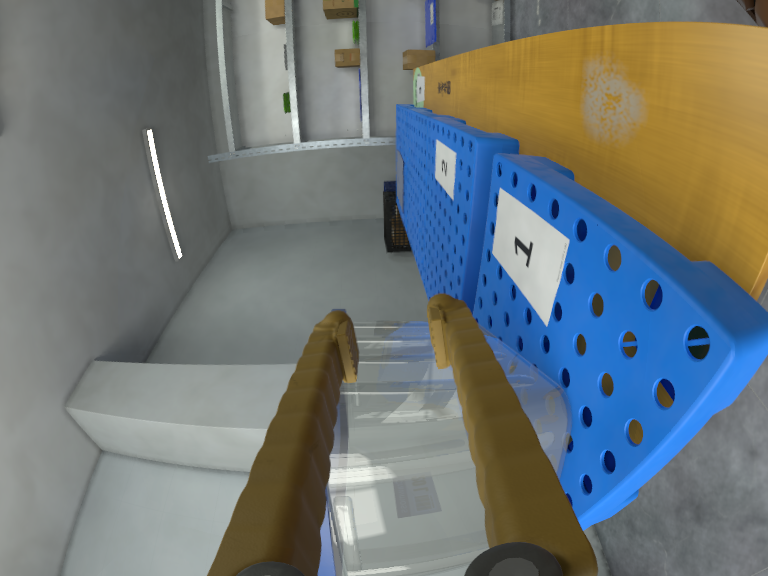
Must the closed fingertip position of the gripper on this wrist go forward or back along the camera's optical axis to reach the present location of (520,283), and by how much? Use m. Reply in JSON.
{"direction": "forward", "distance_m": 0.160}

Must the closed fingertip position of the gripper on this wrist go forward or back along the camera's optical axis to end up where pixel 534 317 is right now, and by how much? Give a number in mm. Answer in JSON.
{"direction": "forward", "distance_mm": 128}

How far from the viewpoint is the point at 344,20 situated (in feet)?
5.622

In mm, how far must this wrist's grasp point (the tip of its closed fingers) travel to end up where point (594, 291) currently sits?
173

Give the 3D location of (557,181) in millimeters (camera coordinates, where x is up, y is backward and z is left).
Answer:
(114, -318, -186)

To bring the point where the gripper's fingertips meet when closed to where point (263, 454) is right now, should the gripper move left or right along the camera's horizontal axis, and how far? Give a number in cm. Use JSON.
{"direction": "left", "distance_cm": 4.4}

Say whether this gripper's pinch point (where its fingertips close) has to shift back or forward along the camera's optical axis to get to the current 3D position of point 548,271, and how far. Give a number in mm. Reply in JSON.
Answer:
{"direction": "forward", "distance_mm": 90}

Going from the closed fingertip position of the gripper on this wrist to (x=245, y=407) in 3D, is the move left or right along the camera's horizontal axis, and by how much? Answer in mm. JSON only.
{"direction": "left", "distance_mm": 607}

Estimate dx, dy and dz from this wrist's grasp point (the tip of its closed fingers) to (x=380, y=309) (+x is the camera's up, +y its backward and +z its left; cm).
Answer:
(-13.4, -237.3, 3.3)

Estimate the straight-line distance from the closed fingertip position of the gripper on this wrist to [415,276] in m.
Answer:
2.783

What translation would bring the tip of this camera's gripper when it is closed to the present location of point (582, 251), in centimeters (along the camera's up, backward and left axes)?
(6.3, -2.8, -16.7)

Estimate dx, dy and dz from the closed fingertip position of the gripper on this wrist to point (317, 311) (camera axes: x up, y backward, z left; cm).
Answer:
(-15.2, -236.4, 52.2)

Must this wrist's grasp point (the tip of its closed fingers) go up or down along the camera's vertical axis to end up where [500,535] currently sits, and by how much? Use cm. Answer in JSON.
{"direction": "down", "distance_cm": 2.2}

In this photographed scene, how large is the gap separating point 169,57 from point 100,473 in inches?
130.25

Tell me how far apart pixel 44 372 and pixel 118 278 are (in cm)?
90.2

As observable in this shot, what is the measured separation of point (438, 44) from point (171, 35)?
2.479 metres

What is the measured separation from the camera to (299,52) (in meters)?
1.810

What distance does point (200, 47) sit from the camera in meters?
2.671

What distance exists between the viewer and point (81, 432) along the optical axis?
1.267 meters

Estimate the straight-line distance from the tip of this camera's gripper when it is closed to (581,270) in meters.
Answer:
0.177
